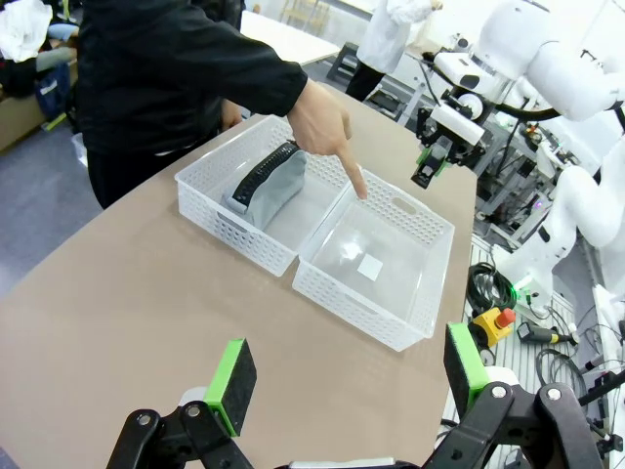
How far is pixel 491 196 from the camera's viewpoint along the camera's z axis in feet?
8.099

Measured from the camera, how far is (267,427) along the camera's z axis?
0.375m

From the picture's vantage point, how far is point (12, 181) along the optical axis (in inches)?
54.71

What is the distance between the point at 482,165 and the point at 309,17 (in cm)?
286.1

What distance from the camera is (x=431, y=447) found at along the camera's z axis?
1.370 feet

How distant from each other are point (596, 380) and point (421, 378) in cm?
75.4

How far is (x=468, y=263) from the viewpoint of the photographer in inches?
28.22

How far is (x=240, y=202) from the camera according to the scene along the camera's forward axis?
1.625ft

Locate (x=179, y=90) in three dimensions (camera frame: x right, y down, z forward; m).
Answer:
(-0.248, -0.277, 0.583)

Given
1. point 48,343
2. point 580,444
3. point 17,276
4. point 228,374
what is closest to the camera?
point 580,444

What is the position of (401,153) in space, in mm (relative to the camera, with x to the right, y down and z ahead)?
(243, -237, 935)

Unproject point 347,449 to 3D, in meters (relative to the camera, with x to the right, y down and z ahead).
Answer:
(0.042, 0.260, 0.385)

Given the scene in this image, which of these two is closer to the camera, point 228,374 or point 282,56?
point 228,374

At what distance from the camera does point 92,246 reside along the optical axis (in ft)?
1.436

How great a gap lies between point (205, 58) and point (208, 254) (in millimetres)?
276

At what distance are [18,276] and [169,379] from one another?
1351mm

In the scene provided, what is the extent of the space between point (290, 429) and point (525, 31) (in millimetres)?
610

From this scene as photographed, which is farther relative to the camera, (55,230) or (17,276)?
(55,230)

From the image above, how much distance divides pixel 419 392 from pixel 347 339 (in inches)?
5.36

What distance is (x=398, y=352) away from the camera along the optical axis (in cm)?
50.9

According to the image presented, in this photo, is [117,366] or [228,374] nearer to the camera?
[228,374]

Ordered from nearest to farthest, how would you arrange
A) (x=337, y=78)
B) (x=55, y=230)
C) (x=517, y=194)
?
(x=55, y=230) < (x=517, y=194) < (x=337, y=78)

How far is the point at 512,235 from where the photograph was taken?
260.3 centimetres
